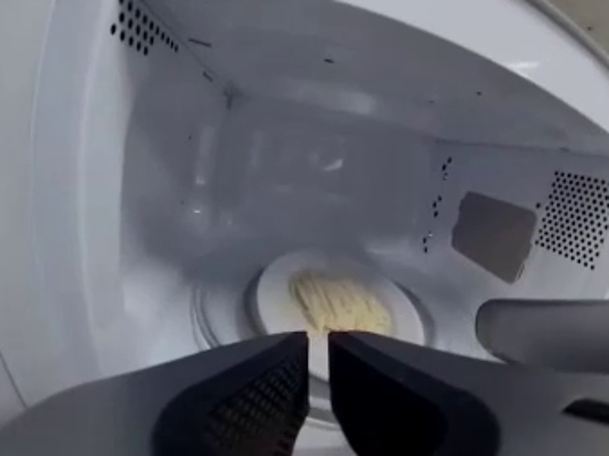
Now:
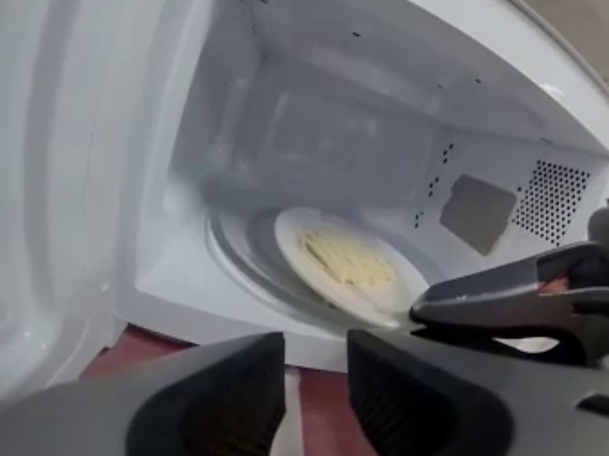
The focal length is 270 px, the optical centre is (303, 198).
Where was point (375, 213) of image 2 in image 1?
[379, 244]
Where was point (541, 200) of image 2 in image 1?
[566, 218]
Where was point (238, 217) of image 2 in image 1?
[229, 288]
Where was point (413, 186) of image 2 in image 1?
[415, 208]
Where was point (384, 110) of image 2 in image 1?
[371, 133]
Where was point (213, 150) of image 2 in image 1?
[189, 213]
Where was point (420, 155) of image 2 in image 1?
[417, 174]
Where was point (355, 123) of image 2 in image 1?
[342, 153]
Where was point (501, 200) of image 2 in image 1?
[519, 220]
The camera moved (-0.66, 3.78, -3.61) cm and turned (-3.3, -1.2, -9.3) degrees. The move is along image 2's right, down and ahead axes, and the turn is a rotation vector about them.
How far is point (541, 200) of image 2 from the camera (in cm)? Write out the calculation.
Same point in image 1: (566, 218)
Lens distortion: too large to triangulate
Estimated depth ≈ 19.6 cm
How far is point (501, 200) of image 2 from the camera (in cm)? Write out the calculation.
Same point in image 1: (519, 220)
Lens distortion: too large to triangulate
Estimated depth ≈ 24.4 cm
